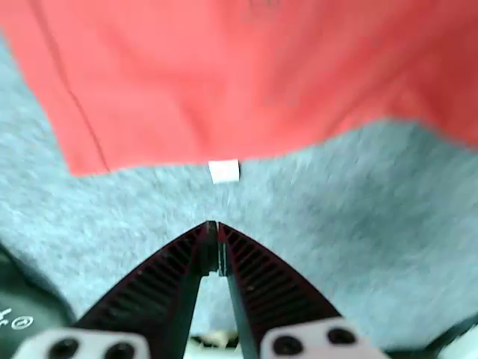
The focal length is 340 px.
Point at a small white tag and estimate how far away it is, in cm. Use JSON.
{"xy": [225, 170], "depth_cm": 17.6}
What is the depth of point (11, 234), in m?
0.202
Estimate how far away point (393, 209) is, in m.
0.192
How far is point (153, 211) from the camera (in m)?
0.192
